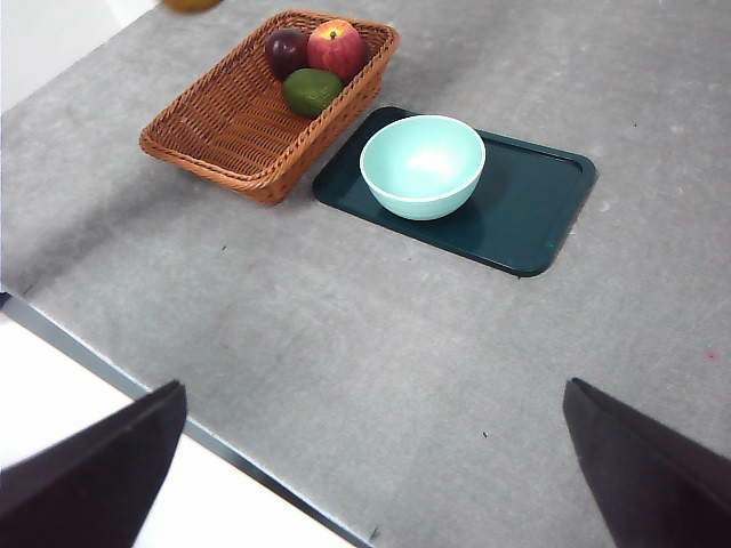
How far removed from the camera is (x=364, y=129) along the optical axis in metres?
0.614

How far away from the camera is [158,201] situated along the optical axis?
1.956ft

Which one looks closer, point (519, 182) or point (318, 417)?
point (318, 417)

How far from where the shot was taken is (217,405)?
17.19 inches

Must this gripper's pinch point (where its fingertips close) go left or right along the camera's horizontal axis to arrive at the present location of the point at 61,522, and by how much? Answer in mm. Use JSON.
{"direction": "left", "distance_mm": 51}

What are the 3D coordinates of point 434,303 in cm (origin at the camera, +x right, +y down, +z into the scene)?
(5.4, 2.8, 46.6)

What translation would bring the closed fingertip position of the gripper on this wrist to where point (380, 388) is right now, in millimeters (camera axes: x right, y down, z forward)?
(4, 66, 301)

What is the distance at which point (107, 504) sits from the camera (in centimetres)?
9.4

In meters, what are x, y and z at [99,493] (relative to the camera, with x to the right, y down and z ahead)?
(-0.048, 0.039, 0.091)

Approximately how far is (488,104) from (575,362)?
0.338 m

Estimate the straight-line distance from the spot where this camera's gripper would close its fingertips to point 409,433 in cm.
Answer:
29.4

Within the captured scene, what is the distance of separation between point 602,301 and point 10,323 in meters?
0.567

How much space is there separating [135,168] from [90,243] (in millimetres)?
118

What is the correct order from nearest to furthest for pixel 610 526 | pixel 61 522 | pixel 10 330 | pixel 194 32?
pixel 61 522
pixel 610 526
pixel 10 330
pixel 194 32

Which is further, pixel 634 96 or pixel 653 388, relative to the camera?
pixel 634 96

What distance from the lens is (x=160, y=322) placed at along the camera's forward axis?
0.495 meters

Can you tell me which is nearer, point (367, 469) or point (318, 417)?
point (367, 469)

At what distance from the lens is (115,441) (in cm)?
9.5

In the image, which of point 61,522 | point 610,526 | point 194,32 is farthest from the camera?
point 194,32

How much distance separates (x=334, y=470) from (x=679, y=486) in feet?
1.116

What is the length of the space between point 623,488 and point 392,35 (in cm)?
61.0

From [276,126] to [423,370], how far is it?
0.366 metres

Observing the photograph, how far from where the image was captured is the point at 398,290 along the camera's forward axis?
47.9 cm

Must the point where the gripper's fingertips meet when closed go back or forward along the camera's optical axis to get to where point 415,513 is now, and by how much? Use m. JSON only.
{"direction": "forward", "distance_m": 0.244}

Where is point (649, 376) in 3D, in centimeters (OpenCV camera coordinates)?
(21.2, 8.0, 40.0)

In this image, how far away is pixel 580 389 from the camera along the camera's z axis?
11.5 cm

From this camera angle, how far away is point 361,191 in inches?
21.96
